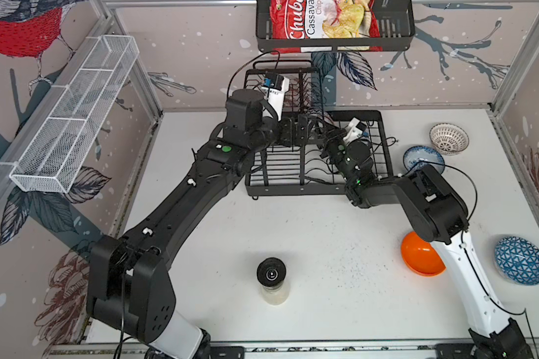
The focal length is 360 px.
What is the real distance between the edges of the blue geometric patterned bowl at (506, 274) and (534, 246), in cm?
9.5
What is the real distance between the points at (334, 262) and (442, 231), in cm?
33.5
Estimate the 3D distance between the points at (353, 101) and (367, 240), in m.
0.527
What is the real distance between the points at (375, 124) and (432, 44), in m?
0.306
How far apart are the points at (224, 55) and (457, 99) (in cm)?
81.6
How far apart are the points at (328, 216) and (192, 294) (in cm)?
38.7
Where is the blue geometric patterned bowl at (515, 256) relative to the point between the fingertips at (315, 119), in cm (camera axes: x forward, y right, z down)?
-13.3, 49.2, 34.7
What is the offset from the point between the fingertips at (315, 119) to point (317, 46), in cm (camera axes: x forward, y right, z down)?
-9.3, 0.5, -18.4
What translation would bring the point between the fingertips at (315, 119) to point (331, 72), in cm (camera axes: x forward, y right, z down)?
17.7, 5.6, -16.6
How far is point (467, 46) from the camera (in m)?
1.123
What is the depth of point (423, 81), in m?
1.226
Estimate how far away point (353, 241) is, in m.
0.929
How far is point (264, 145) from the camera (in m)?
0.699
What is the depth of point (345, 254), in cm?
91.2
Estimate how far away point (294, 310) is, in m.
0.834
